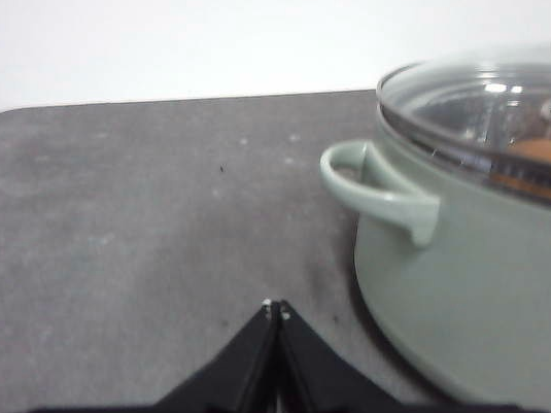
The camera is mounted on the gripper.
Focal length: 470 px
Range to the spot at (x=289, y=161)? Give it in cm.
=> Maybe 52.7 cm.
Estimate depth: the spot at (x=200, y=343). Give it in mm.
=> About 293 mm from the camera.
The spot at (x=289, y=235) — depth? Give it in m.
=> Looks like 0.395 m.
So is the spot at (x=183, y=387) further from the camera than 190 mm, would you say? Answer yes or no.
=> no
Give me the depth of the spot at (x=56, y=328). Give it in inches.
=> 12.1 in, roughly.
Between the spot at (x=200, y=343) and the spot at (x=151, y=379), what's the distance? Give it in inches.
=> Roughly 1.4 in in a straight line.
